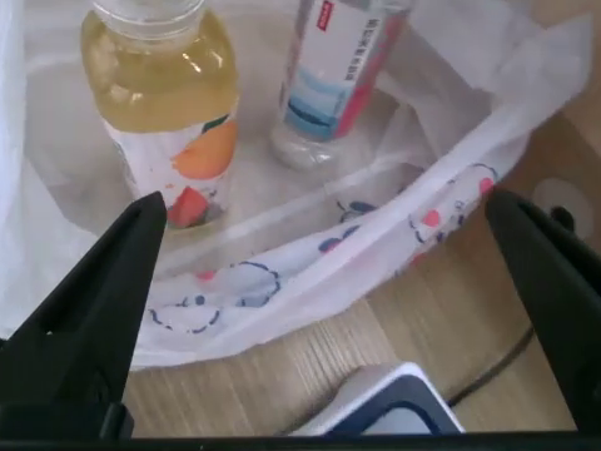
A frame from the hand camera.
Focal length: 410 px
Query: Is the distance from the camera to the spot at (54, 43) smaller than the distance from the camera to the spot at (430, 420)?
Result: No.
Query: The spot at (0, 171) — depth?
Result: 16.4 cm.
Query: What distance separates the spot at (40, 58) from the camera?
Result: 27.1 cm.
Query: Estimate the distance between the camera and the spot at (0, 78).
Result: 16.5 cm.
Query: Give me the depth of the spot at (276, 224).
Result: 30.0 cm.
